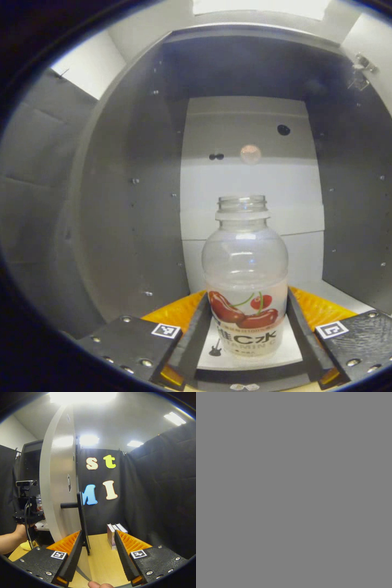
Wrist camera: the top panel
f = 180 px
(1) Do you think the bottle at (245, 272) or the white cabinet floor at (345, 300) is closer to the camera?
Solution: bottle
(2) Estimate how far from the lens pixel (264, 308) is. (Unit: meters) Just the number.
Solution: 0.091
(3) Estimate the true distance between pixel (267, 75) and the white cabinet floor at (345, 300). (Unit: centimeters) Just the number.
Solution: 61.5
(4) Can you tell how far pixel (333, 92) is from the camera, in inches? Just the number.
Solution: 9.2
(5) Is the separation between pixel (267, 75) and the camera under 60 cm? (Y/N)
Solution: Y
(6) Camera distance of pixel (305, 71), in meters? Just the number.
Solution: 0.254
